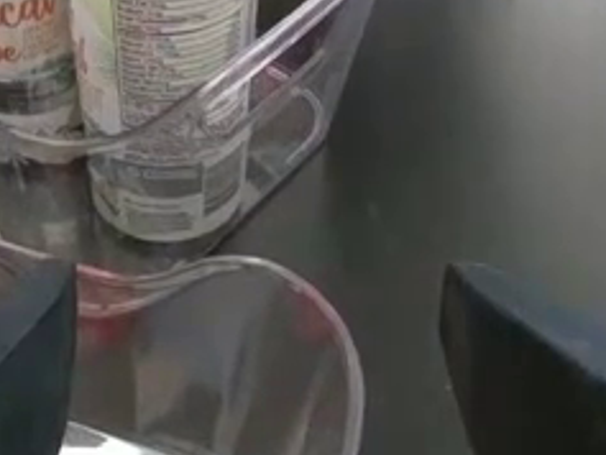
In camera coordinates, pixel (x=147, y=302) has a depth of 294 mm.
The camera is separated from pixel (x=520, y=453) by 92 mm.
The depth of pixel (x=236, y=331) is 293 mm.
